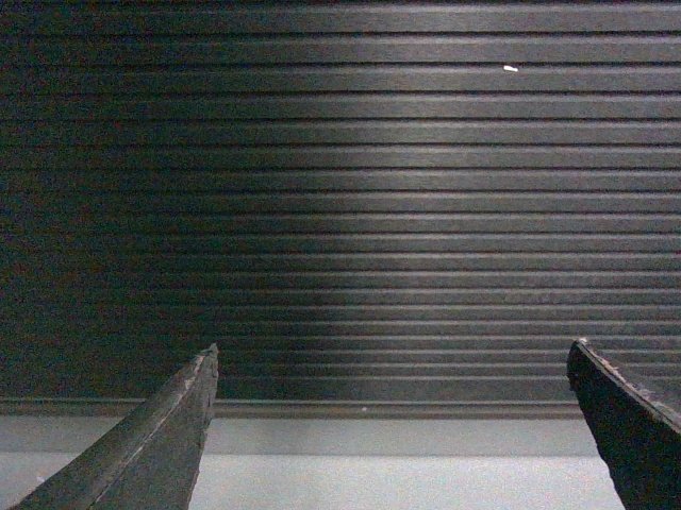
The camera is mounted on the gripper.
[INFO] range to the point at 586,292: 47.1 centimetres
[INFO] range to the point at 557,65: 37.0 centimetres
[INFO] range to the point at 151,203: 44.8 centimetres
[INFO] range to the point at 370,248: 46.2 centimetres
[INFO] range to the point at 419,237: 45.6 centimetres
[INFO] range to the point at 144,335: 49.4 centimetres
